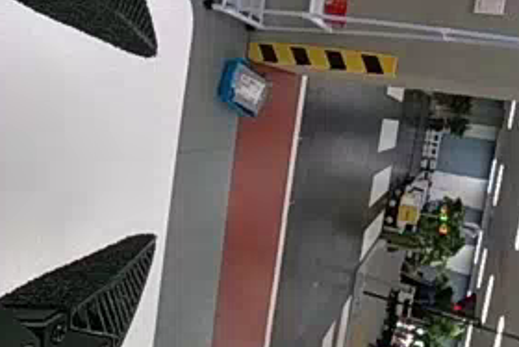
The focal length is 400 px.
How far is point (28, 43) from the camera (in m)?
0.299
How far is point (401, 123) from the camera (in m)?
8.461
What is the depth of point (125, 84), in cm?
39.0
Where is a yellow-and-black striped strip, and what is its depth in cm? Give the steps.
Location: (284, 54)
Endpoints: (248, 51), (396, 65)
Size in the image = sqrt((396 - 248)^2 + (65 - 51)^2) = 149 px
True size: about 79.5 cm
Distance = focal length * true size / size in the image = 400 * 79.5 / 149 = 213.4 cm
